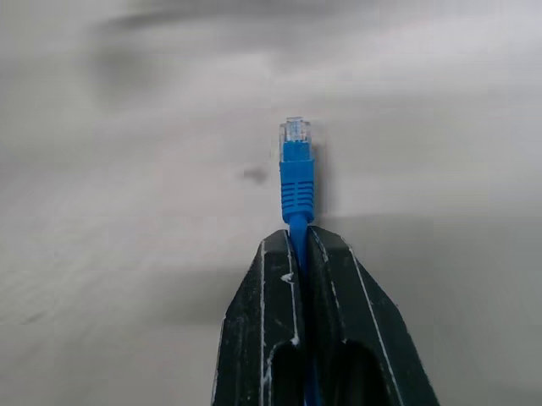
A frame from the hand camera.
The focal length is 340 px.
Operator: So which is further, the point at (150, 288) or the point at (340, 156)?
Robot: the point at (340, 156)
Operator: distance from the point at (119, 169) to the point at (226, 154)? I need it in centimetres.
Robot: 4.0 cm
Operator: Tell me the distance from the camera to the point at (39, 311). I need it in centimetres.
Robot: 10.0 cm
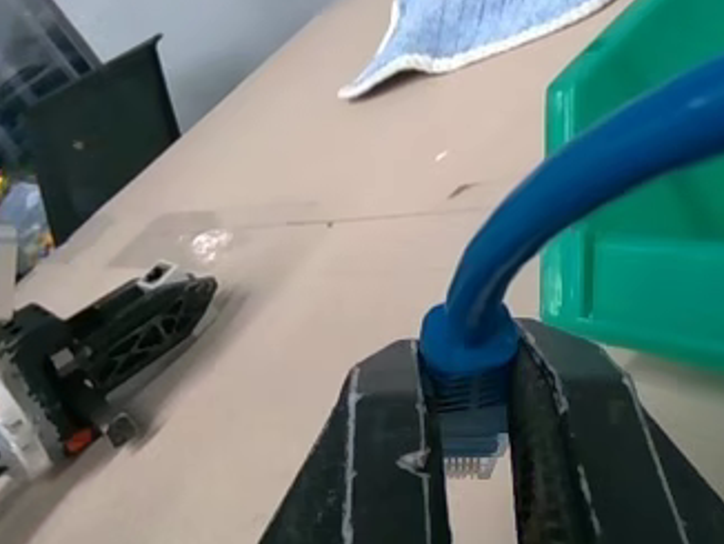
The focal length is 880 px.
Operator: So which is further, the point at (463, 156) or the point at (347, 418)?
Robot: the point at (463, 156)
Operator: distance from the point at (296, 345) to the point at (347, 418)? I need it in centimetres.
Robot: 28.4 cm
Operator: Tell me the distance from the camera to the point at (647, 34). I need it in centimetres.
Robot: 20.4 cm
